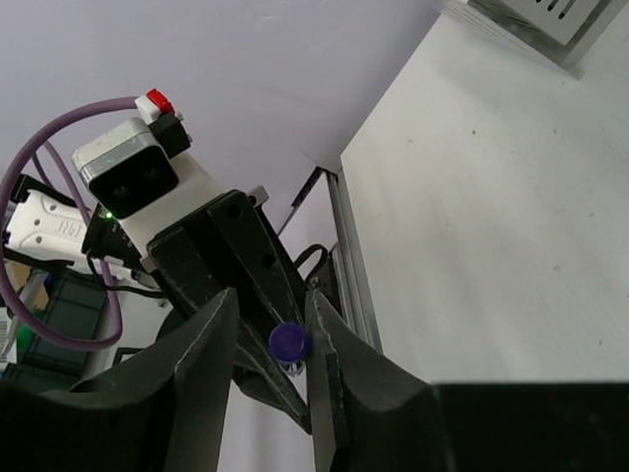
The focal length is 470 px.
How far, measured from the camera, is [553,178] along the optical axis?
390mm

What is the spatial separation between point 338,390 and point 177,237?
176 mm

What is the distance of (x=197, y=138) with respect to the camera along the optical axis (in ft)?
2.60

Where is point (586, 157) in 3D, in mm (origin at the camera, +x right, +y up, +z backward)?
(210, 61, -369)

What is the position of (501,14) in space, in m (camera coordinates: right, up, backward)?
(0.145, 0.172, -0.371)

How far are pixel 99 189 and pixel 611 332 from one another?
31.9cm

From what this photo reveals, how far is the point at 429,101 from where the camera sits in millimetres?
612

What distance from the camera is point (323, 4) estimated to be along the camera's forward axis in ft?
2.21

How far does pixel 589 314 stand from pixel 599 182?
10.1 cm

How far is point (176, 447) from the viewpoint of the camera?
0.240 ft

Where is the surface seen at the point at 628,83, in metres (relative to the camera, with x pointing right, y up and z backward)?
(0.236, 0.115, -0.361)

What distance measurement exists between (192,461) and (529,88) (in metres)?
0.47

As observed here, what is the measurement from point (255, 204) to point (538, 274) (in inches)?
9.42

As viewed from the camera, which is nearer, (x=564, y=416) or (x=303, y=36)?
(x=564, y=416)

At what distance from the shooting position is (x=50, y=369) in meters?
2.42

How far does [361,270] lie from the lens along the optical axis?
0.61 m

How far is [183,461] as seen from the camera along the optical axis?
78 millimetres

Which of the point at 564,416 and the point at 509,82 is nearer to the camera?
the point at 564,416

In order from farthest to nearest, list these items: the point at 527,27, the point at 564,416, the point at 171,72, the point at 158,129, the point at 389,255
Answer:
1. the point at 171,72
2. the point at 389,255
3. the point at 527,27
4. the point at 158,129
5. the point at 564,416

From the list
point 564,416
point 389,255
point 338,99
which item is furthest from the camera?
point 338,99

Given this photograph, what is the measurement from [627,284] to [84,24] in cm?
71.4

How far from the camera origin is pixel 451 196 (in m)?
0.50

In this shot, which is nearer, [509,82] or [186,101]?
[509,82]
